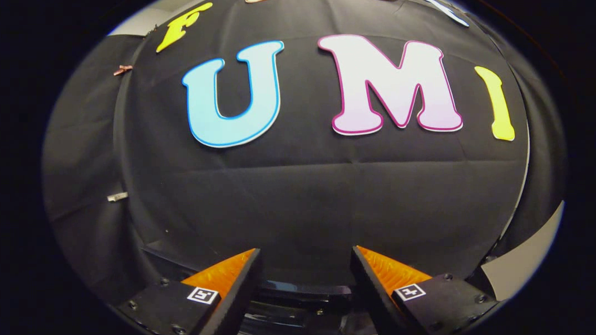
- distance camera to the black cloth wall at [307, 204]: 42.3 centimeters
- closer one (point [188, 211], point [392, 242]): Point [392, 242]
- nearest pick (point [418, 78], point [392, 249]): Point [418, 78]
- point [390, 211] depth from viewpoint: 38.8 centimeters
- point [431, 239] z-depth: 37.3 centimeters
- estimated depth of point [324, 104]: 37.7 centimeters
